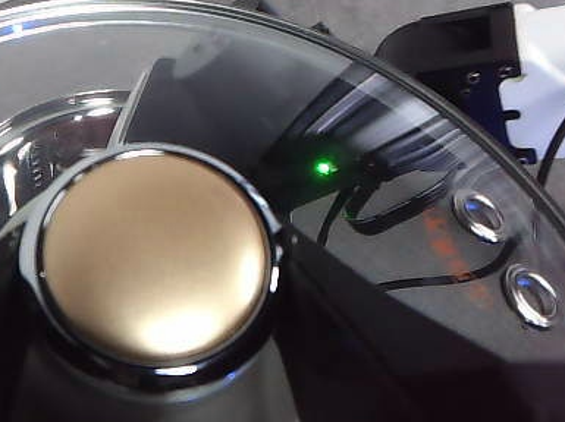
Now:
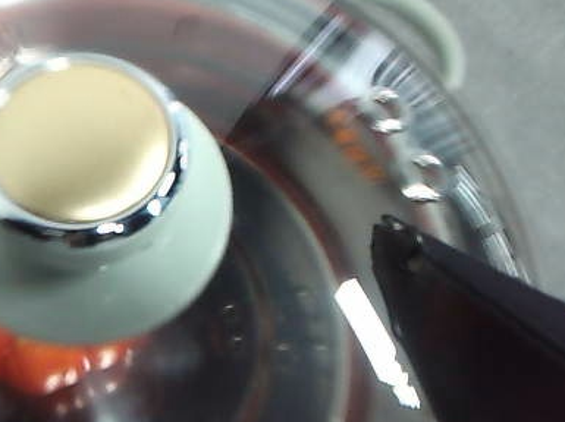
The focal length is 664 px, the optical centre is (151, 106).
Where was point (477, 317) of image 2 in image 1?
on the gripper
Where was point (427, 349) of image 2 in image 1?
on the gripper
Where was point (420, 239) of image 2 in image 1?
on the gripper
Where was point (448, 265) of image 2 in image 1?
on the gripper
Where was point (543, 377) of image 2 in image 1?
on the gripper
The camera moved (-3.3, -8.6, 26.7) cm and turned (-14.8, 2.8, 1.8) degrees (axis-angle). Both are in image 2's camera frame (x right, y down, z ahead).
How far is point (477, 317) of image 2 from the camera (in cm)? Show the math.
In image 1: it moves with the camera, so can't triangulate
Depth by eye: about 9.9 cm
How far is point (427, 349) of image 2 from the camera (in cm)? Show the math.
In image 1: it moves with the camera, so can't triangulate
Depth by eye: about 11.3 cm
